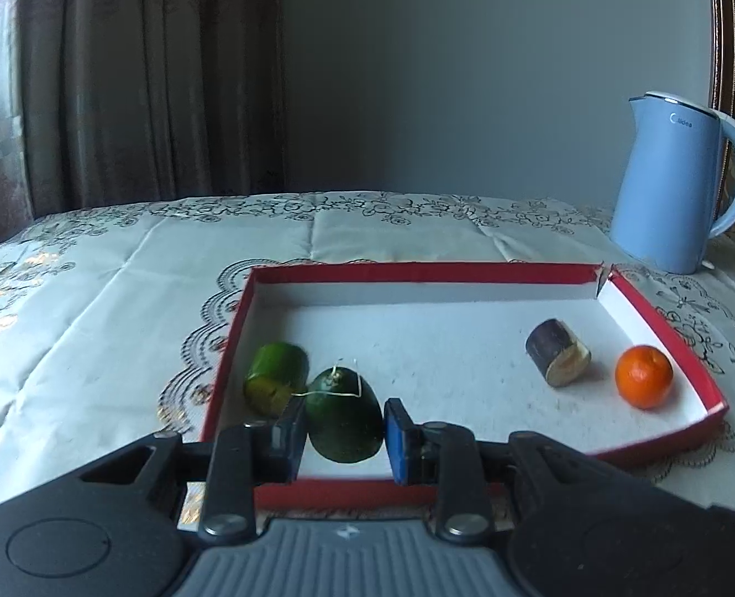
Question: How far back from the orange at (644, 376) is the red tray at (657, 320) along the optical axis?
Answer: Approximately 4.9 centimetres.

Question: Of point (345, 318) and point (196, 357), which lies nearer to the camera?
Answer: Point (196, 357).

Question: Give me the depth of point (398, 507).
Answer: Approximately 17.5 centimetres.

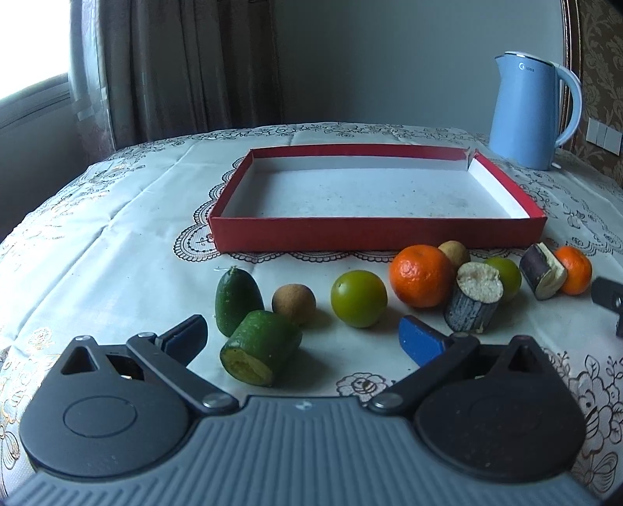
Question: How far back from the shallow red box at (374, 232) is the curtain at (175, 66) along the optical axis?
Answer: Approximately 49.8 centimetres.

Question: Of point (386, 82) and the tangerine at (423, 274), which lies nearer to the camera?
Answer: The tangerine at (423, 274).

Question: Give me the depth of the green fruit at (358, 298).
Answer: Approximately 15.8 centimetres.

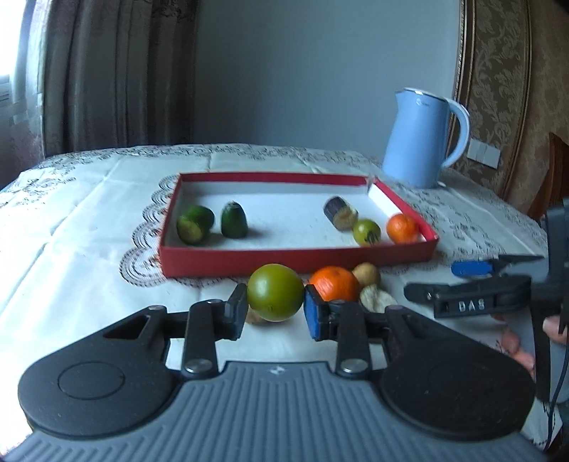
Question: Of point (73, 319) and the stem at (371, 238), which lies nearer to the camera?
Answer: Point (73, 319).

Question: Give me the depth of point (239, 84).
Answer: Approximately 113.1 centimetres.

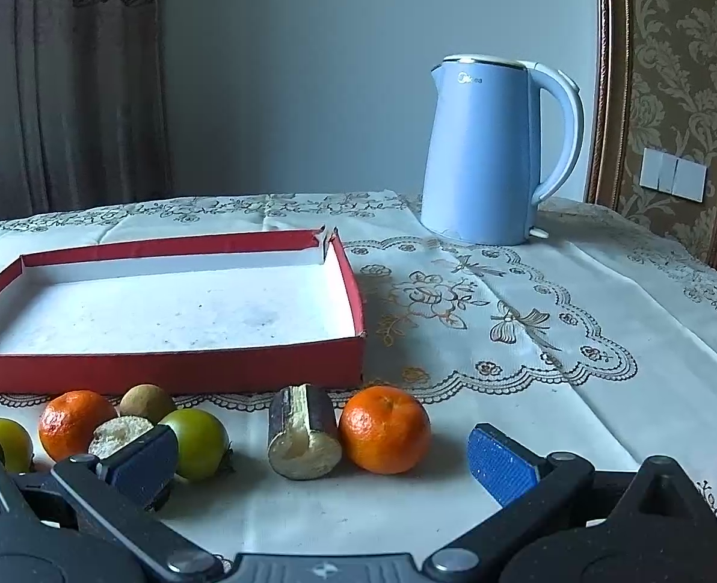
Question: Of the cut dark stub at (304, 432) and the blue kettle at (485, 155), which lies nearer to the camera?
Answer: The cut dark stub.

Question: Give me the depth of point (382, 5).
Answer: Approximately 100.9 centimetres.

